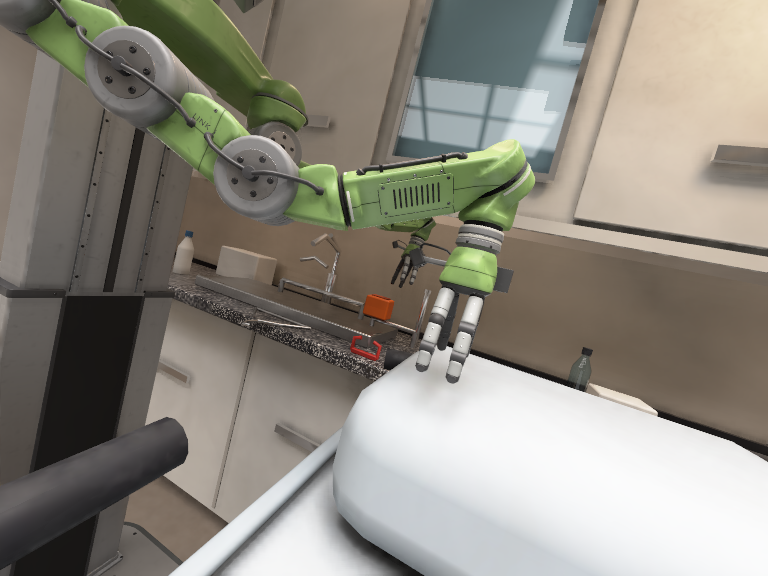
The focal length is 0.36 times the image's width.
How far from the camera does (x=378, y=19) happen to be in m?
1.194

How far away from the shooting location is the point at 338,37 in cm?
125.7

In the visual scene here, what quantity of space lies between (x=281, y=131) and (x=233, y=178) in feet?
1.386

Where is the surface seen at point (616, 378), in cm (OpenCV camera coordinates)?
(91.8, 35.8, 117.3)

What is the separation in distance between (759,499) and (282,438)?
1175 millimetres

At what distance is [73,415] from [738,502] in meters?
1.082

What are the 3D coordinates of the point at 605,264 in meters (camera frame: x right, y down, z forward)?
(0.892, -0.095, 1.196)

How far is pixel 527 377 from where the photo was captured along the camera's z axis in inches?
24.75

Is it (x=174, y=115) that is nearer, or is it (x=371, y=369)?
(x=174, y=115)

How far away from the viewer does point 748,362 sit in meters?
1.042

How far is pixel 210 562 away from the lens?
316 millimetres

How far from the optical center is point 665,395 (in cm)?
111.9

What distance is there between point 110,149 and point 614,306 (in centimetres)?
160.4

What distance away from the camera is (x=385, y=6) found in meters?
1.185

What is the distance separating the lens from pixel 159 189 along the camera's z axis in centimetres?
66.2

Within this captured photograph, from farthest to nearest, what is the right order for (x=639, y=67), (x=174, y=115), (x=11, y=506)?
(x=639, y=67) > (x=174, y=115) > (x=11, y=506)

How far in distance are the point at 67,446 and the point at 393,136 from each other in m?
1.265

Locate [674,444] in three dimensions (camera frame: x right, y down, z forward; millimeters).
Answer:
(441, 237, 451)

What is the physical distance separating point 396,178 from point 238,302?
42.00 inches

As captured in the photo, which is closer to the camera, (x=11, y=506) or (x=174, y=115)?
(x=11, y=506)

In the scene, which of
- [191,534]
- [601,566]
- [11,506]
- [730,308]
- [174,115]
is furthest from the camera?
[191,534]

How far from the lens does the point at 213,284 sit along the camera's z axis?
4.198ft

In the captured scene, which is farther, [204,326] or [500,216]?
[204,326]
